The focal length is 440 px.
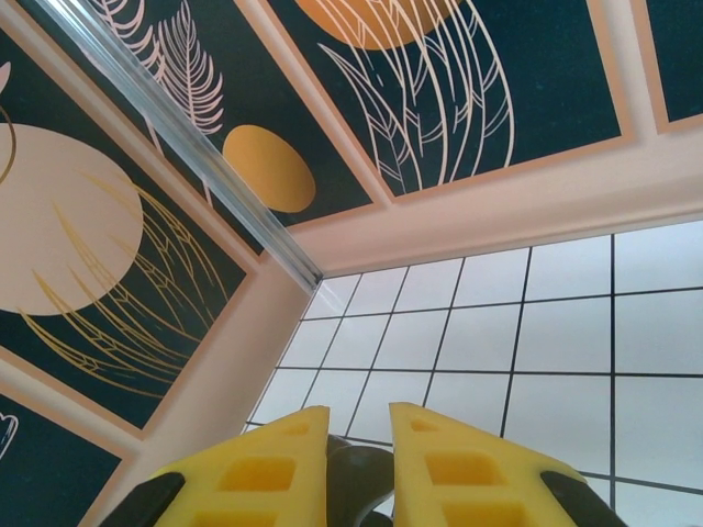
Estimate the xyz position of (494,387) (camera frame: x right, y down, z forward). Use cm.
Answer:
(16.1, 13.3, 48.4)

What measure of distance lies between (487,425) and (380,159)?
0.383 metres

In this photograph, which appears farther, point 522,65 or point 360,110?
point 360,110

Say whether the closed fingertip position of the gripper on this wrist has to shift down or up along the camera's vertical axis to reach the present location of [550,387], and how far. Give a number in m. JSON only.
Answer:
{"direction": "down", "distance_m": 0.089}

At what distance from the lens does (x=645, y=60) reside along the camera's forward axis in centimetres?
42.0

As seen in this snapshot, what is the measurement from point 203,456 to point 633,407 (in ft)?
1.437

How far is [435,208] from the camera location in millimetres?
662

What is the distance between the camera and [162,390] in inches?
25.81

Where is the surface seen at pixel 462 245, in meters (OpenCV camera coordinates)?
(0.175, -0.036, 0.680)

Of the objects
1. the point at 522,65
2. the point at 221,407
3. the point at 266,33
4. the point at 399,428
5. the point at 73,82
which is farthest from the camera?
the point at 221,407

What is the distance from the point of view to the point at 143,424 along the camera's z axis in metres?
0.629

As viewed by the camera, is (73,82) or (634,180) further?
(73,82)

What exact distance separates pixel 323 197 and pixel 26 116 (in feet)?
1.398

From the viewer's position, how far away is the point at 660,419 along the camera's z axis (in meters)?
0.373

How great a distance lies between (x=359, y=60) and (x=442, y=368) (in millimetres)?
394

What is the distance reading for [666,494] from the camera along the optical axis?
0.337 metres

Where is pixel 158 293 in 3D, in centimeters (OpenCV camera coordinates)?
(-30.0, 4.0, 67.4)

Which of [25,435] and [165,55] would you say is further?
[165,55]

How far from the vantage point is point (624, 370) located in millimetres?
418

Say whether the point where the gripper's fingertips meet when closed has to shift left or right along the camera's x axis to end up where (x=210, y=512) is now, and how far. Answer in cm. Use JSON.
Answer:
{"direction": "left", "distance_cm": 2.1}

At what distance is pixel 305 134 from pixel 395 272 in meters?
0.267

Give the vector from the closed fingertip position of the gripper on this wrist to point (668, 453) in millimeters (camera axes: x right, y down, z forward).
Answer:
(259, 119, 261)

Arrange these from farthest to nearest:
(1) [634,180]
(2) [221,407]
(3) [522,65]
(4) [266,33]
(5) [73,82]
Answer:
1. (2) [221,407]
2. (5) [73,82]
3. (4) [266,33]
4. (1) [634,180]
5. (3) [522,65]

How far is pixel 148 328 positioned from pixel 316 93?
1.395ft

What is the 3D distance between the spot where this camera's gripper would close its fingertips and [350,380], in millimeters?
541

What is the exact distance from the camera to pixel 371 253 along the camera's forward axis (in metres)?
0.799

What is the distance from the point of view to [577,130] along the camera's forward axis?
0.495 m
